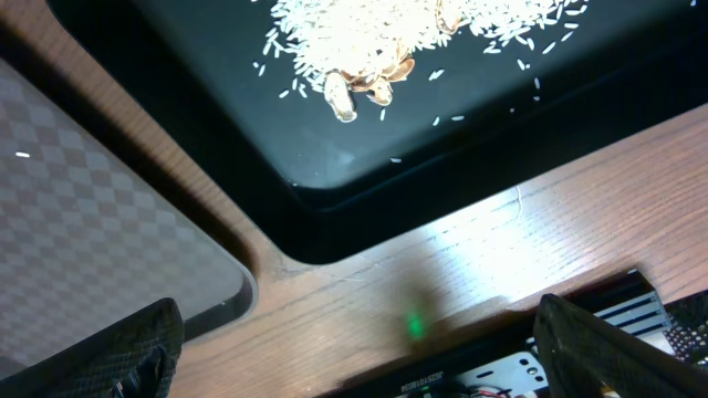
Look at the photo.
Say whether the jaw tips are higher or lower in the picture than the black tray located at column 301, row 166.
lower
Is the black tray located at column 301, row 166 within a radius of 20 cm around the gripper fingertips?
yes
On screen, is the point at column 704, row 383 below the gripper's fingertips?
yes
